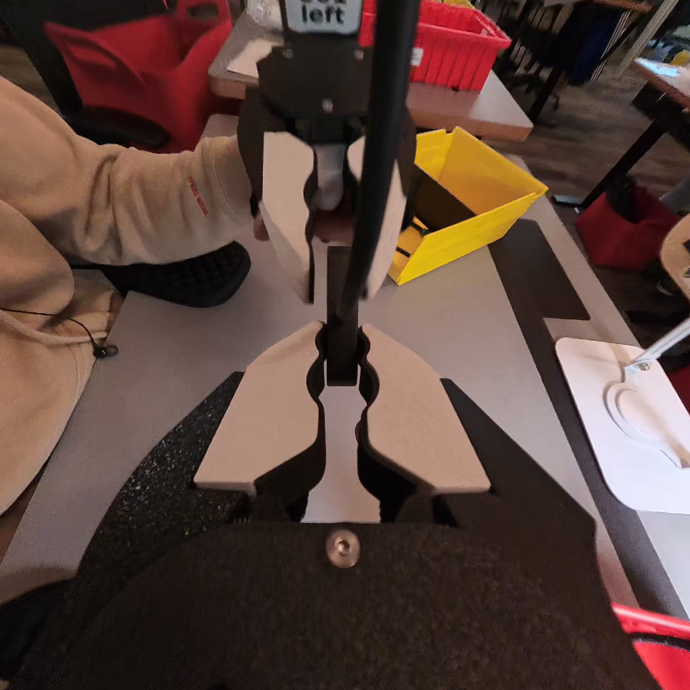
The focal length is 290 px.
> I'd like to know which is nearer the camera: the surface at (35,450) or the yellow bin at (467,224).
the surface at (35,450)
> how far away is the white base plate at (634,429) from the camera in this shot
around 366 mm
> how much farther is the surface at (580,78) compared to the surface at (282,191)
around 2460 mm
